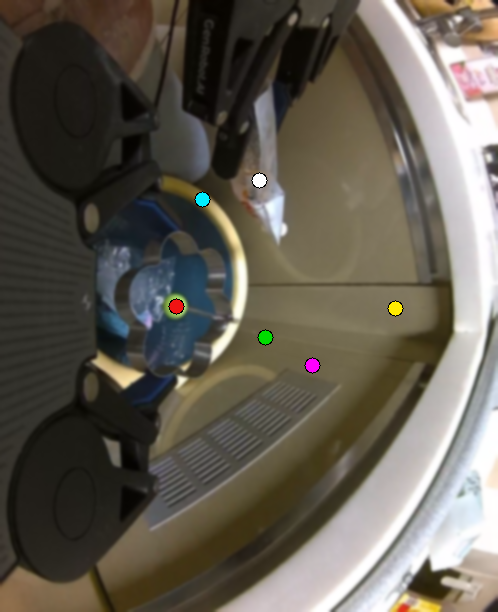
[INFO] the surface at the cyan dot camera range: 38.8 cm
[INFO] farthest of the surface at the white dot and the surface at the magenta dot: The surface at the magenta dot
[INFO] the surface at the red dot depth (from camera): 14.1 cm
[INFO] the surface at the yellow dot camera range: 30.7 cm
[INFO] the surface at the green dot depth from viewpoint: 45.6 cm
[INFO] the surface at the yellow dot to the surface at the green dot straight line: 21.3 cm
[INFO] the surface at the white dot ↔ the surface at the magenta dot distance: 22.7 cm
